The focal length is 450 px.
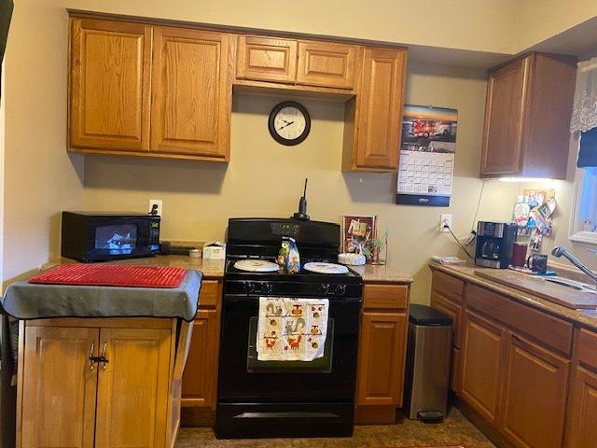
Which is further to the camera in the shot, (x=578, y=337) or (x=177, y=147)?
(x=177, y=147)

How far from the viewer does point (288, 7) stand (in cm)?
257

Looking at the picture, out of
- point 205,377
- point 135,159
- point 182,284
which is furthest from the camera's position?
point 135,159

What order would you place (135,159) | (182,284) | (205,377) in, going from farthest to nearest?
1. (135,159)
2. (205,377)
3. (182,284)

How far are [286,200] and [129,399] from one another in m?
1.58

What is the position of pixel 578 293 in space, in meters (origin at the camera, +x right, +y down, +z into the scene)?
(1.35, 0.34, 2.16)

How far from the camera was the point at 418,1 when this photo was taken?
2.67 m

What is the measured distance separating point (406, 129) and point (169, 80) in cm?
156

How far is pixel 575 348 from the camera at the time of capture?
188 cm

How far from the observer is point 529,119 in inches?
106

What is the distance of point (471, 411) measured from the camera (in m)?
2.71

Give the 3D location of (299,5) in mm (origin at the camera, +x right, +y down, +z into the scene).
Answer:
(8, -1257, 2572)

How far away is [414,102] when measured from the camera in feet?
10.1

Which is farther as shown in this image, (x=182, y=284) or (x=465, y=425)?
(x=465, y=425)

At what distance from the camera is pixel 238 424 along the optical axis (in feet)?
7.90

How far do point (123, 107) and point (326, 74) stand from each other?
1183mm

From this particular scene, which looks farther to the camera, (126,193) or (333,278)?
(126,193)

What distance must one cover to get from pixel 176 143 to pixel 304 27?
100 cm

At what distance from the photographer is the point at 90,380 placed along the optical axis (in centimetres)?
180

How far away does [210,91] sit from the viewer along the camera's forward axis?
258 centimetres

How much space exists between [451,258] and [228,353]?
5.56ft

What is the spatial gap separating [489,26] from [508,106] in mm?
507

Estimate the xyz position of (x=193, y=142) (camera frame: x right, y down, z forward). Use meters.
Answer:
(-0.61, -0.47, 2.60)
